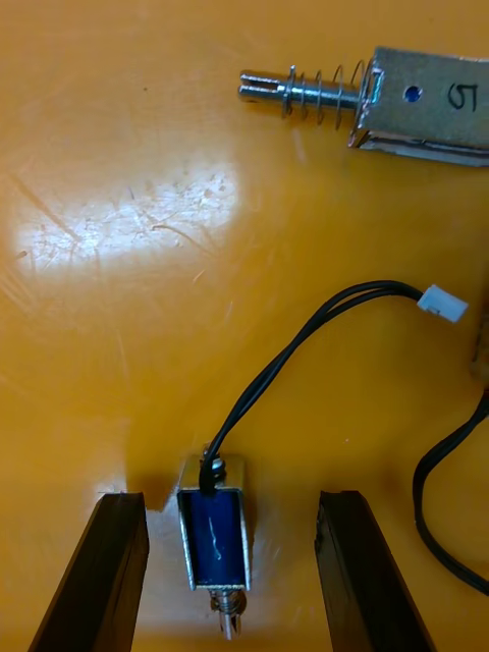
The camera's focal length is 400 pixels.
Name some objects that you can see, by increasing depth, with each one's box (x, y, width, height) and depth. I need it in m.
1. silver metal solenoid: [238, 47, 251, 119]; 0.068 m
2. small blue solenoid: [177, 455, 74, 184]; 0.094 m

